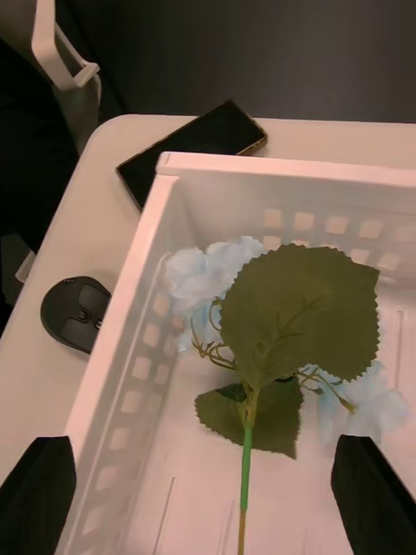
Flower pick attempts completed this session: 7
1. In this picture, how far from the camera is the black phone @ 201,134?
39.1 cm from the camera.
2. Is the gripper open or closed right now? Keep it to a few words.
It's open
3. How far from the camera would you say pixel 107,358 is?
21.6 cm from the camera.
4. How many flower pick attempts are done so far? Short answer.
7 attempts
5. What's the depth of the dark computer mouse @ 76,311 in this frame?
It's about 32.5 cm away.
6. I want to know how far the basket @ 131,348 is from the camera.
Its depth is about 23.7 cm.
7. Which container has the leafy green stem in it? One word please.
Basket
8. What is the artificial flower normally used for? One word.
Decoration
